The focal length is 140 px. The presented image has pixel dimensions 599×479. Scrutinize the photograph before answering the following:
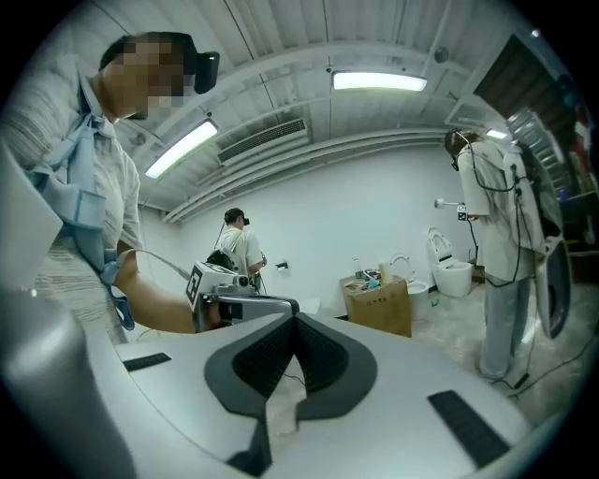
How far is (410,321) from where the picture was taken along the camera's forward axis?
1103mm

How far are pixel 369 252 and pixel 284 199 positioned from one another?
1.620 m

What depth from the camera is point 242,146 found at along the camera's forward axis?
164.0 cm

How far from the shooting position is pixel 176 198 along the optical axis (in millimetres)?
2329

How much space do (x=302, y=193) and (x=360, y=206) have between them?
3.175 feet

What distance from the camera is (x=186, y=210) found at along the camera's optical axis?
2320 mm

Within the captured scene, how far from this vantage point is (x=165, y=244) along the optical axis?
7.633ft

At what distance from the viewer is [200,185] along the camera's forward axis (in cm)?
221.4

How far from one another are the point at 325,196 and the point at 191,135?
6.517 feet

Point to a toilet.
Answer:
(450, 266)

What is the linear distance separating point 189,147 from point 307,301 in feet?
8.185

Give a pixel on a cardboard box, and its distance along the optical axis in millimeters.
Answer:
(380,305), 1176 millimeters

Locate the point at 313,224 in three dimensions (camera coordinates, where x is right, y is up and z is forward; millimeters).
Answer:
(308, 296, 2218)

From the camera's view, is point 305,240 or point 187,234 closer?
point 305,240

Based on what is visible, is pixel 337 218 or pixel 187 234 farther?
pixel 187 234

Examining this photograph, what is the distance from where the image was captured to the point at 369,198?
2.060 meters

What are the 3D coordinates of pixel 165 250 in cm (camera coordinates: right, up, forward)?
(-262.5, -13.5, 230.8)

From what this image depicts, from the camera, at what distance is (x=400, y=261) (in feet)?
5.651
